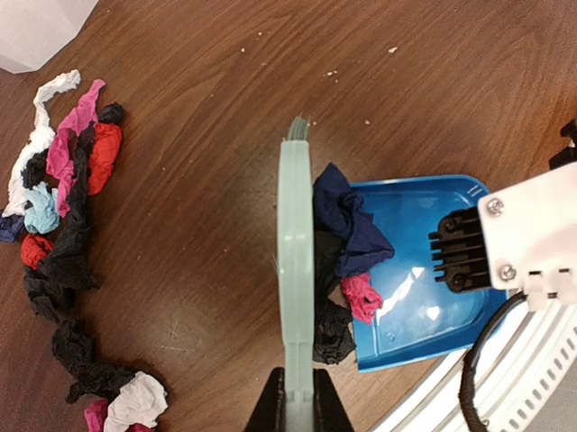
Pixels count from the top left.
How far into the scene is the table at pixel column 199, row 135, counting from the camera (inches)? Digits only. 8.4
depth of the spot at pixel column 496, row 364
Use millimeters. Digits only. 186
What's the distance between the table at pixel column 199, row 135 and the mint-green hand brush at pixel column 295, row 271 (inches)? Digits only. 6.7
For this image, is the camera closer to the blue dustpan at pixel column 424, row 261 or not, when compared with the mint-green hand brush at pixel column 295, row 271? No.
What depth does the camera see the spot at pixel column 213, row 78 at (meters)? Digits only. 0.219
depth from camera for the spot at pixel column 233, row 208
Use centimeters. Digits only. 20.7
